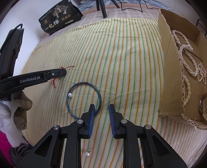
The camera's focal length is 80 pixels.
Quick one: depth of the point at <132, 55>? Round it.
5 in
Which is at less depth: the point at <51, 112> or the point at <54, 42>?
the point at <51, 112>
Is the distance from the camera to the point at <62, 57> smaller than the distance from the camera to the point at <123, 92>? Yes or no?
no
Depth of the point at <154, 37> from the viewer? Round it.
5 in
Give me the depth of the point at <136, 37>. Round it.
6 in
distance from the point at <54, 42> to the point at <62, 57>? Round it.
6 in
